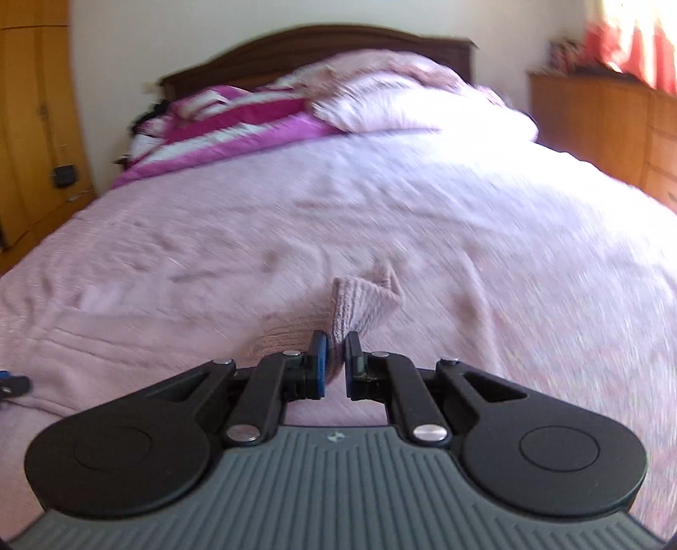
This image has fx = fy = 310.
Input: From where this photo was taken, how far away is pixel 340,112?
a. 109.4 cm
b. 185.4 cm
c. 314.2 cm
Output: a
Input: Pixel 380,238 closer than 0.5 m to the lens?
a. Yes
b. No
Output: a
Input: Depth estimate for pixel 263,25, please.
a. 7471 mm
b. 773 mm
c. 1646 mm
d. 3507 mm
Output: c
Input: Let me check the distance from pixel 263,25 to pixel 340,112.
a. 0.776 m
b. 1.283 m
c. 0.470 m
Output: b
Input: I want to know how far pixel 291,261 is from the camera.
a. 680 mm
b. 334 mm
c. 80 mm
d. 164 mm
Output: b
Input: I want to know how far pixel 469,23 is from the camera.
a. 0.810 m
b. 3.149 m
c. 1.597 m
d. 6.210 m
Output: c
